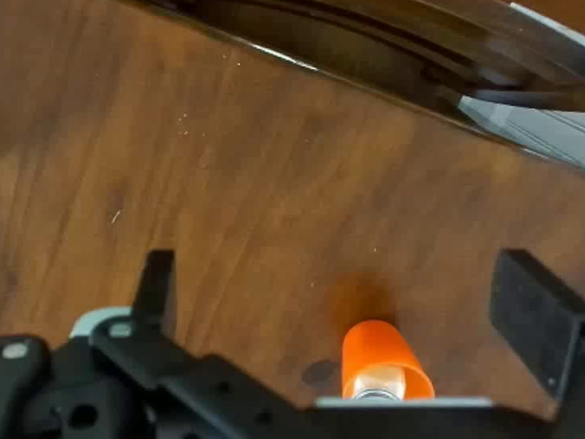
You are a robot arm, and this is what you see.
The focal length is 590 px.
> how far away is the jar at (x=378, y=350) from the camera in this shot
Approximately 54.8 centimetres.
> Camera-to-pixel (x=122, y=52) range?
The depth is 48.6 centimetres.
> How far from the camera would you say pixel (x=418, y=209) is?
It's 56.2 centimetres away.
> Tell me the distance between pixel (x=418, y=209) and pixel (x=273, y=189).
Just about 13.6 centimetres.
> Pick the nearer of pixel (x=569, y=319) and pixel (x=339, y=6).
That would be pixel (x=569, y=319).
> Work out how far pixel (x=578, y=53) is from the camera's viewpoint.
Roughly 44.5 centimetres.
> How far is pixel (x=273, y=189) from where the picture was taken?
Somewhere near 54.5 centimetres.
